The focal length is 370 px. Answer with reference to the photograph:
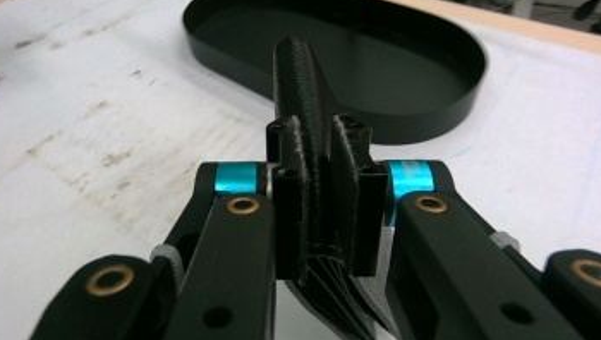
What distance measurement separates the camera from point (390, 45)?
36.4 cm

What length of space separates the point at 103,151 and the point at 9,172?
2.83 inches

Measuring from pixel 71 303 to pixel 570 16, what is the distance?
2.02m

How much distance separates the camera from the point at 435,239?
66 mm

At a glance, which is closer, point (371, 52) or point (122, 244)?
point (122, 244)

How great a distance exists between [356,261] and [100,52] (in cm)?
39.9

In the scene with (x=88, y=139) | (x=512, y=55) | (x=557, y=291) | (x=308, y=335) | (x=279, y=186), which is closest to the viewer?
(x=557, y=291)

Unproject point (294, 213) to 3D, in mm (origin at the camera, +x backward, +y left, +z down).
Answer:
(-87, 2, 10)

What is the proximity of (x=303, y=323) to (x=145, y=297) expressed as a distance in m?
0.16

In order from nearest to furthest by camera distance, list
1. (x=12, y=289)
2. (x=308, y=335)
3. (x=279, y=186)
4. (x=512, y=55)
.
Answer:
(x=279, y=186) < (x=308, y=335) < (x=12, y=289) < (x=512, y=55)

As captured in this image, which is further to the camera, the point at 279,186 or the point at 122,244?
the point at 122,244

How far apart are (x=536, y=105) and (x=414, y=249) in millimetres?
291

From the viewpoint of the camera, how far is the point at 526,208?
238 millimetres

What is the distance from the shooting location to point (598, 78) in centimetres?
32.0

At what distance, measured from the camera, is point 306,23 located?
0.40 metres

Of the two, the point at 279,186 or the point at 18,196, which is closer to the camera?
the point at 279,186

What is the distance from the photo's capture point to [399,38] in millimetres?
369

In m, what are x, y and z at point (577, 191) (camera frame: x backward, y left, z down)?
(-0.245, -0.177, 0.014)

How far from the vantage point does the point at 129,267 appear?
0.199 ft

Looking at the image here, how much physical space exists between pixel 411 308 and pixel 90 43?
446mm

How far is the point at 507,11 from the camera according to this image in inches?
65.02

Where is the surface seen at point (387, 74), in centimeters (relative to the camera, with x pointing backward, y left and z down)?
(-33.5, -7.7, -8.5)

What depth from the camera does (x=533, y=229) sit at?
0.749 feet
